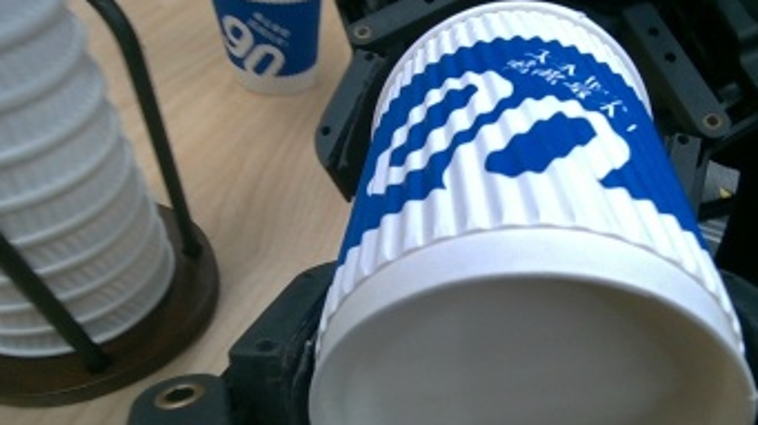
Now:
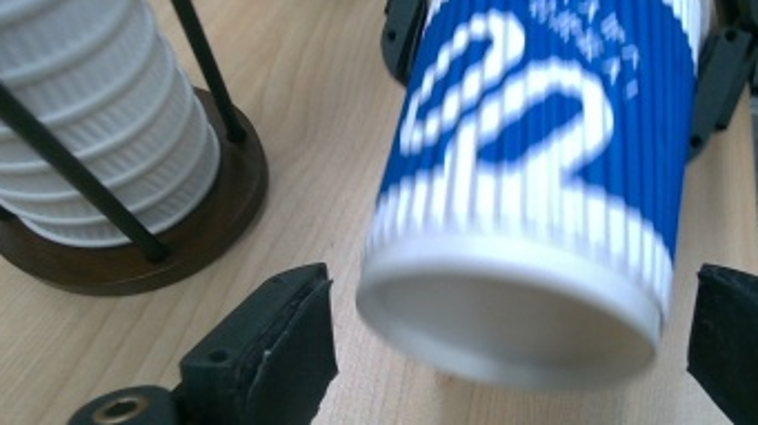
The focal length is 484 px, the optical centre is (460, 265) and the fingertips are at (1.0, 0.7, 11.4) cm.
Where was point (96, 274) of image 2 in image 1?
[28, 385]
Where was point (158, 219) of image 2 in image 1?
[105, 329]
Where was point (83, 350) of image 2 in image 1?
out of view
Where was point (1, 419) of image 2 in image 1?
out of view
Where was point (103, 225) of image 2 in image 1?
[46, 335]
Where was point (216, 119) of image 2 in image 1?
[175, 234]
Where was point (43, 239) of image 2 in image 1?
out of view
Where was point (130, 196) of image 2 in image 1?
[81, 309]
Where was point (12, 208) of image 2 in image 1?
out of view
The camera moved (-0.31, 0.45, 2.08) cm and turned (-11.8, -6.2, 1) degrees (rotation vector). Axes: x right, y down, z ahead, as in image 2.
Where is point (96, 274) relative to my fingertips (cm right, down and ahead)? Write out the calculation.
Same point in image 1: (28, 385)
Lens distortion: small
Corrected for the turn = (28, 385) rotated by (11.8, 6.2, -1) degrees = (125, 284)
Shift in x = 125 - 96 = 29 px
Pixels from centre = 125 - 460 = -335 px
Depth = (focal length · move right - pixels from centre · move ahead) / shift = (484 · (-0.31) - (-335) · 2.08) / 29 = (-150.04 - (-696.8)) / 29 = 546.76 / 29 = 18.9 cm
Right of the camera ≈ -14.4 cm
Down from the camera ≈ 0.4 cm
Offset = (right, down, depth) - fingertips = (-14.4, 0.4, 18.9) - (1.0, 0.7, 11.4) = (-15.4, -0.3, 7.5) cm
Is that point where the fingertips would close? no
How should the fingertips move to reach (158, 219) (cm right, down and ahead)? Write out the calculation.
Same point in image 1: (105, 329)
Lens distortion: small
Corrected for the turn = (105, 329) rotated by (11.8, 6.2, -1) degrees = (182, 233)
Shift in x = 182 - 158 = 24 px
Pixels from centre = 182 - 460 = -278 px
Depth = (focal length · move right - pixels from centre · move ahead) / shift = (484 · (-0.31) - (-278) · 2.08) / 24 = (-150.04 - (-578.24)) / 24 = 428.2 / 24 = 17.8 cm
Right of the camera = (x - centre x) · depth / focal length = (158 - 460) · 17.8 / 484 = -11.1 cm
Down from the camera = (y - centre y) · depth / focal length = (219 - 265) · 17.8 / 484 = -1.7 cm
Offset = (right, down, depth) - fingertips = (-11.1, -1.7, 17.8) - (1.0, 0.7, 11.4) = (-12.1, -2.4, 6.4) cm
Is that point where the fingertips would close? no
